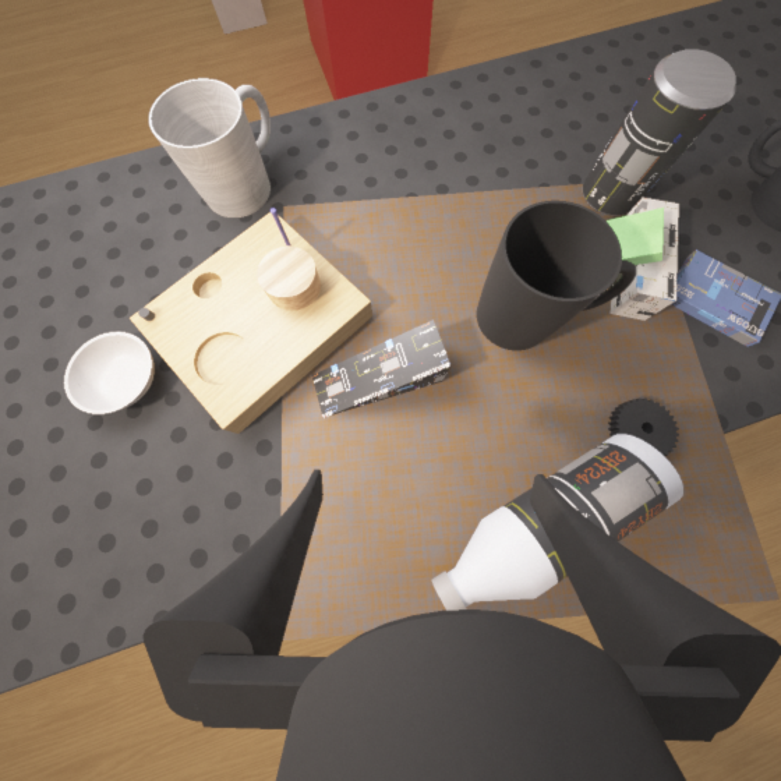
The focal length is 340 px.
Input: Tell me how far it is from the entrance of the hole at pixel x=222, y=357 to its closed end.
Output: 0.6 cm
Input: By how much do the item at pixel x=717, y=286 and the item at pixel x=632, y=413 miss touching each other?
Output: 11.5 cm
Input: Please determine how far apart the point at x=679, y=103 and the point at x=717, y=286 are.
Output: 17.9 cm
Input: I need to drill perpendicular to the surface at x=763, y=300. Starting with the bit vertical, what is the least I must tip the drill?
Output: 0°
